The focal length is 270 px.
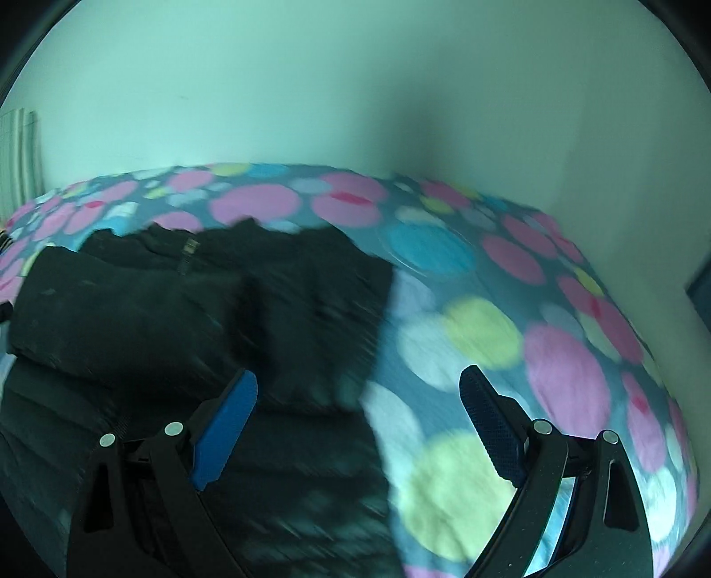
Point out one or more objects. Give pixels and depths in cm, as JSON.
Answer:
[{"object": "jacket", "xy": [186, 311], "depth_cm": 18.2}, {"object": "bedspread", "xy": [510, 378], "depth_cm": 24.2}]

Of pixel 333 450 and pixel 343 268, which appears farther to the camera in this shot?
pixel 343 268

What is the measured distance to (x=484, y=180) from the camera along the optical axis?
2.151 feet

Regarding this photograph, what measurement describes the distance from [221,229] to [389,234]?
243 mm

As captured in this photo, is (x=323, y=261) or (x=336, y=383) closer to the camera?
(x=336, y=383)

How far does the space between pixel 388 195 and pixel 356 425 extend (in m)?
0.46

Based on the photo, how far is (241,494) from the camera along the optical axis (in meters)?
0.12

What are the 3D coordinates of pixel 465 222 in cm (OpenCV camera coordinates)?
(20.7, -14.7, 49.6)

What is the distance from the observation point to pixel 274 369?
0.18 m

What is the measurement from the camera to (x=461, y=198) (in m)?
0.59

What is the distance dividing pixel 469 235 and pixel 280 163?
18.31 inches

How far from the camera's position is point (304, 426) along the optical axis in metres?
0.17

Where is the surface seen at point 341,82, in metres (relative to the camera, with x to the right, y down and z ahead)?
(-0.042, -0.485, 0.475)

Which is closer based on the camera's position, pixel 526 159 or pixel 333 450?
pixel 333 450

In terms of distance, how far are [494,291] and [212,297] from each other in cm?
34.1

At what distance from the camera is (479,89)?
0.48 m

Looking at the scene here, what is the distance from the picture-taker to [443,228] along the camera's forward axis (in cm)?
45.7

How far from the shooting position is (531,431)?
0.06 meters
